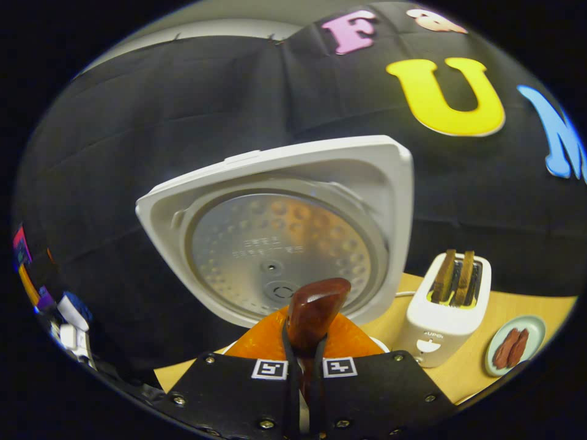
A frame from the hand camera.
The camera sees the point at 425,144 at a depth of 16.5 inches.
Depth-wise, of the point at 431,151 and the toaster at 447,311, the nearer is the toaster at 447,311.
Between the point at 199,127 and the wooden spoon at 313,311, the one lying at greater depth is the point at 199,127.
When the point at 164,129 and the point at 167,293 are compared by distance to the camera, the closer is the point at 164,129.
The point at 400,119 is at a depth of 17.4 inches.
